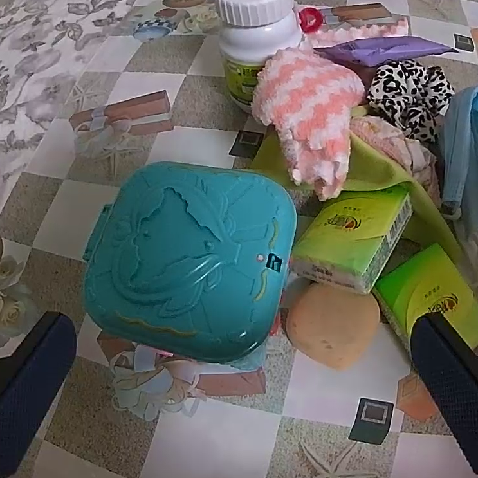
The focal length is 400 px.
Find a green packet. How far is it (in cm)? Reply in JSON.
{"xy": [348, 243], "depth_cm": 19.7}
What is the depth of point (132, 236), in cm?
15.7
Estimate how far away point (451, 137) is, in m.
0.207
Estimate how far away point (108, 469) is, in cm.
18.1
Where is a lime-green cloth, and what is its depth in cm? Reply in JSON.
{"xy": [373, 170], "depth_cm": 21.0}
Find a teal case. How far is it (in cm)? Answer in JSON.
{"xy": [187, 258], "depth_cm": 15.0}
